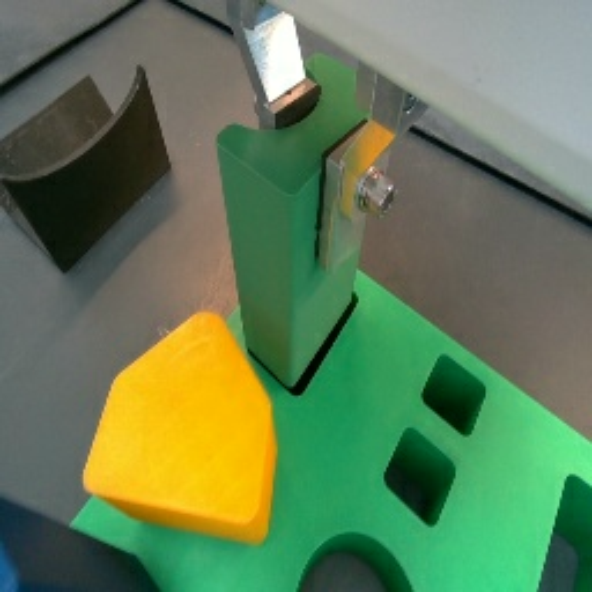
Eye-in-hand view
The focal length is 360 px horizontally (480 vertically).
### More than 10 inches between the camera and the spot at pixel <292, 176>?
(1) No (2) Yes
1

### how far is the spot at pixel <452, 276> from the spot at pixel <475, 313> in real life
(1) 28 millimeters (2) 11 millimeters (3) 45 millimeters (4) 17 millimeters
1

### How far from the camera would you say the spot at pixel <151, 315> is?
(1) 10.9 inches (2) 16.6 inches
1

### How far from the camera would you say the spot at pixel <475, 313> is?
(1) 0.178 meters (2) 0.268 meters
2

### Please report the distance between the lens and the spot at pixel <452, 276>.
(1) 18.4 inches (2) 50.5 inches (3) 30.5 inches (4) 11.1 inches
4

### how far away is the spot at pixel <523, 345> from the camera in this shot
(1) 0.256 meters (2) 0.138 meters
1

